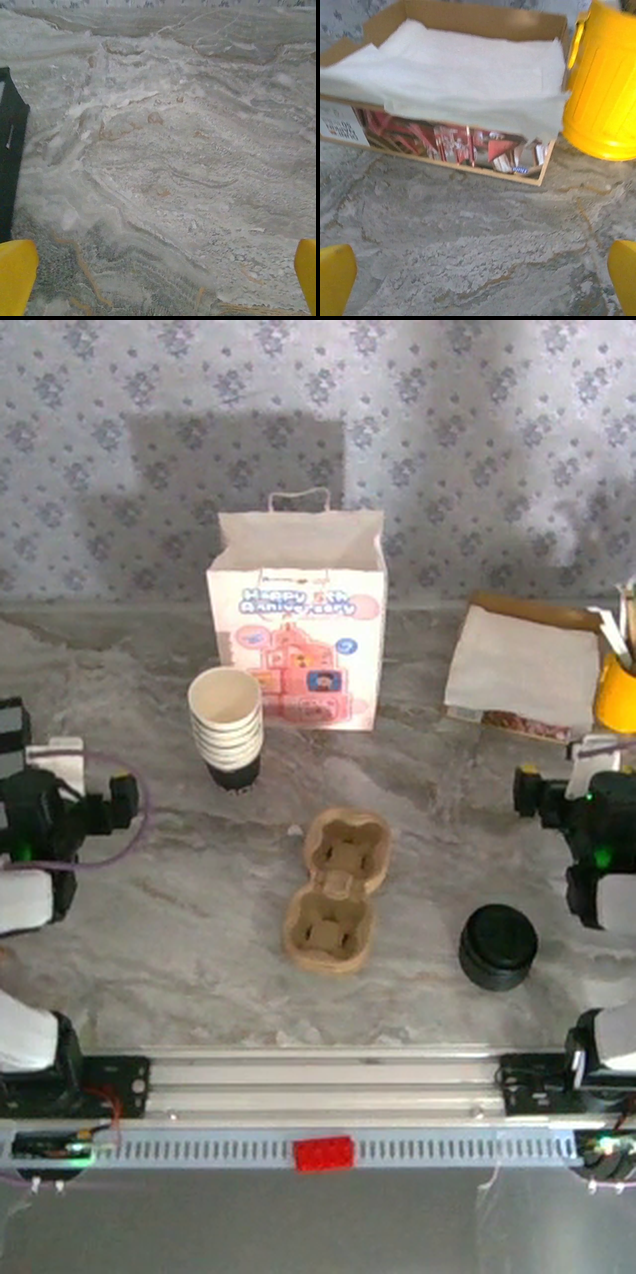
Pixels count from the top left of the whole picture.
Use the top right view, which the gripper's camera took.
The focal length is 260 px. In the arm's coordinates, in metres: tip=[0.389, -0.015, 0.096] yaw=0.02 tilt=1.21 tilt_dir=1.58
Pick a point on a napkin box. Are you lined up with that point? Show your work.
Napkin box: at (433, 86)
Spot straight below the gripper: (479, 311)
Error right in the picture ≈ -0.042 m
Error up in the picture ≈ 0.181 m
Picture right, in the arm's axes = (cos(yaw), sin(yaw)) = (cos(0.02), sin(0.02)) = (1.000, 0.020)
Picture up, in the arm's axes = (-sin(yaw), cos(yaw)) = (-0.020, 1.000)
Move = error right * picture right + error up * picture up = -0.042 * (1.000, 0.020) + 0.181 * (-0.020, 1.000) = (-0.046, 0.180) m
New position = tip + move = (0.389, -0.015) + (-0.046, 0.180) = (0.343, 0.165) m
Length of the move = sqrt((-0.046)^2 + 0.180^2) = 0.186 m
Lined up (within 0.02 m)? 0.186 >= 0.02, so no
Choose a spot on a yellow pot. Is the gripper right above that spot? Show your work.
Yellow pot: at (623, 86)
Spot straight below the gripper: (479, 311)
Error right in the picture ≈ 0.102 m
Error up in the picture ≈ 0.120 m
Picture right, in the arm's axes = (cos(yaw), sin(yaw)) = (cos(0.02), sin(0.02)) = (1.000, 0.020)
Picture up, in the arm's axes = (-sin(yaw), cos(yaw)) = (-0.020, 1.000)
Move = error right * picture right + error up * picture up = 0.102 * (1.000, 0.020) + 0.120 * (-0.020, 1.000) = (0.100, 0.122) m
New position = tip + move = (0.389, -0.015) + (0.100, 0.122) = (0.489, 0.107) m
Length of the move = sqrt(0.100^2 + 0.122^2) = 0.158 m
Lined up (within 0.02 m)? 0.158 >= 0.02, so no
